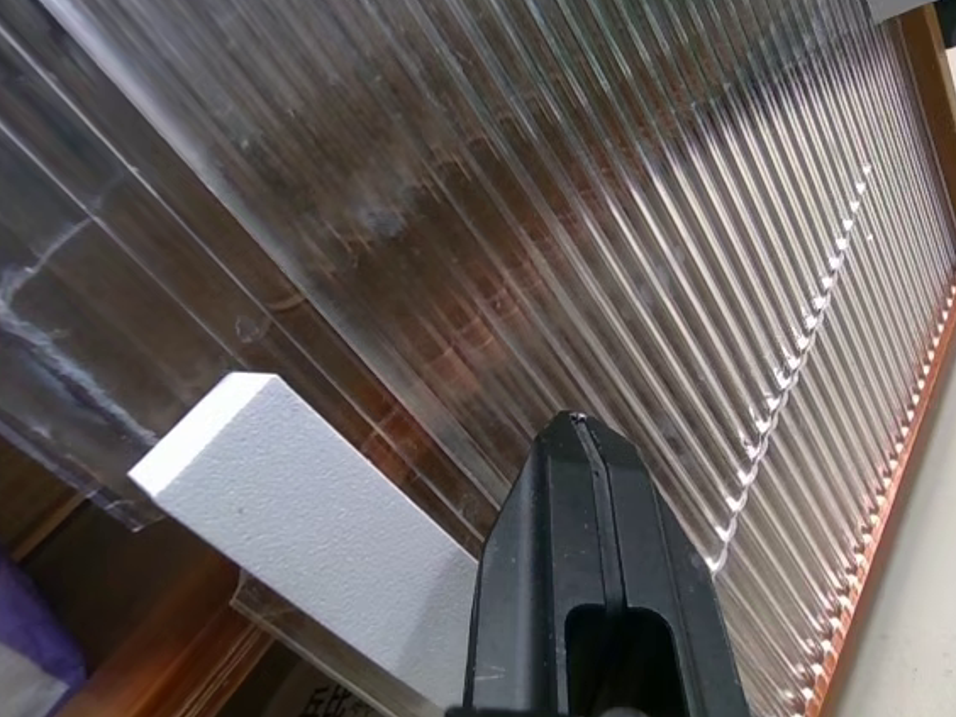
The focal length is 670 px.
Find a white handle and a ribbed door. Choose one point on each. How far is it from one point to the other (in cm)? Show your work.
White handle: pixel (311, 519), depth ≈ 7.6 cm
Ribbed door: pixel (666, 229), depth ≈ 14.2 cm
Offset across the image ≈ 7.2 cm
Depth offset = 14.2 − 7.6 = 6.6 cm
Straight-line distance = √(offset across the image² + depth offset²) = √(7.2² + 6.6²) = 9.8 cm
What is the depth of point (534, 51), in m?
0.118
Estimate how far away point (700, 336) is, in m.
0.147
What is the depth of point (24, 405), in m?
0.076
